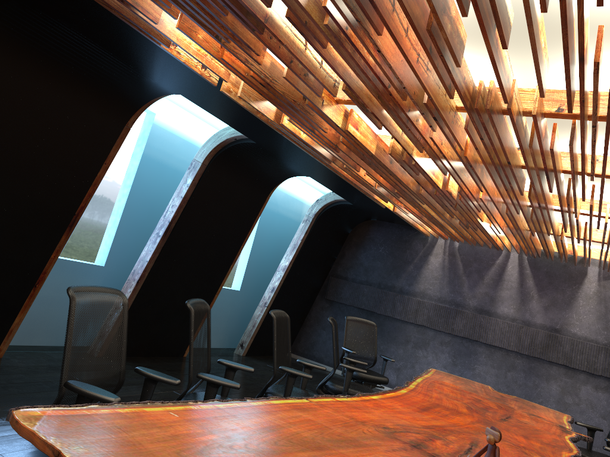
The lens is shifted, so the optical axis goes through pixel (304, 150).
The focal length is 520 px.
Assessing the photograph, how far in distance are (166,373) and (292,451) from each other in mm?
4799

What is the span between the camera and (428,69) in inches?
131

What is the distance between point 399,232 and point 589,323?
354cm

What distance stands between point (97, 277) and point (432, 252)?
6029mm

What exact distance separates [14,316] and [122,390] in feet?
4.40

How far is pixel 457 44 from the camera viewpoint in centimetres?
285

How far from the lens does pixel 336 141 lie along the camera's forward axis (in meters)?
5.24

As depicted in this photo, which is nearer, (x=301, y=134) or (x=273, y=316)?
(x=273, y=316)

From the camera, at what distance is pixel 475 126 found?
3.78 m

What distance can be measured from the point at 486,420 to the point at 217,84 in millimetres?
3723

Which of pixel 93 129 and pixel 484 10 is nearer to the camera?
pixel 484 10

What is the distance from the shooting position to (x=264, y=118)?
5.09 meters

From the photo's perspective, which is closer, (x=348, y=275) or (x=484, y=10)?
(x=484, y=10)

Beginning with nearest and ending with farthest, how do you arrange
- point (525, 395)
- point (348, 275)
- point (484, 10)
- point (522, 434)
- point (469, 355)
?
point (484, 10)
point (522, 434)
point (525, 395)
point (469, 355)
point (348, 275)

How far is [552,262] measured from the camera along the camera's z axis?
9010 millimetres

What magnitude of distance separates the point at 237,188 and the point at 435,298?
15.1 ft

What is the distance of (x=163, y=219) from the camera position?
22.1 feet

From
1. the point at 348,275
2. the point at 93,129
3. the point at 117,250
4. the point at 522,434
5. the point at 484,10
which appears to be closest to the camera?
the point at 484,10

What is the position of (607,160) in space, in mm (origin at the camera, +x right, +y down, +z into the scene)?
(2686, 95, 4632)

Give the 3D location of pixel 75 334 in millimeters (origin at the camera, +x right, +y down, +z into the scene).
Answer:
(-1198, 960, 2724)

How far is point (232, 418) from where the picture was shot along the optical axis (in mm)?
2628

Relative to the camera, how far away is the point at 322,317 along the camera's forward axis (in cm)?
1055

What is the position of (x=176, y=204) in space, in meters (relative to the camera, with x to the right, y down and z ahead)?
(-1.65, 0.70, 6.73)
